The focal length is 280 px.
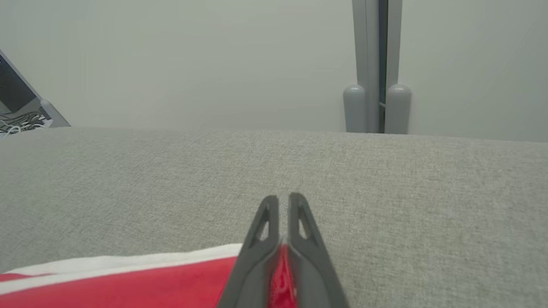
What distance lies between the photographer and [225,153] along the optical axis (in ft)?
0.79

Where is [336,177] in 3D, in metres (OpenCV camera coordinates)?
(0.040, 0.015, 0.185)

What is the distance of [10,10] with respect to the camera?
0.72 m

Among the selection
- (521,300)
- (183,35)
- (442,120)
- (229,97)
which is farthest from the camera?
(229,97)

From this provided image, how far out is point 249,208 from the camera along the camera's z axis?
0.18 m

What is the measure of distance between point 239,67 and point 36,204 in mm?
434

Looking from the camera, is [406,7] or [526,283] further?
[406,7]

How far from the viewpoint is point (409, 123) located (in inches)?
20.86

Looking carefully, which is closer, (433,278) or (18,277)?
(433,278)

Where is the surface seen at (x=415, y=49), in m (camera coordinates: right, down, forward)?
(0.216, -0.160, 0.444)

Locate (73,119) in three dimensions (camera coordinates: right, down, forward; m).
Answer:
(-0.675, -0.117, 0.967)

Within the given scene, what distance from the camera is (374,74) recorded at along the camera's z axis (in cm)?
50.1

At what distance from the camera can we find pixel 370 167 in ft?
0.61

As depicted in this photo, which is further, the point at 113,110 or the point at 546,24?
the point at 113,110

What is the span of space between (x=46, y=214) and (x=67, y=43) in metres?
0.68

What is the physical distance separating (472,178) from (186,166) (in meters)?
0.20

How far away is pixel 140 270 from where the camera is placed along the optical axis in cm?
14.7

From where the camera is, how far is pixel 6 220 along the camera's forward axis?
0.23 metres

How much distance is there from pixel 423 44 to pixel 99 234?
47.4 cm

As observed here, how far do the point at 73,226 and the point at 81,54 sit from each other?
705 millimetres

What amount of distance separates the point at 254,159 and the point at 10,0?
2.836 ft

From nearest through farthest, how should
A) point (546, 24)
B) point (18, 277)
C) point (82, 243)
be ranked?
point (18, 277) < point (82, 243) < point (546, 24)

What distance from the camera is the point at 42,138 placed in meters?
0.38
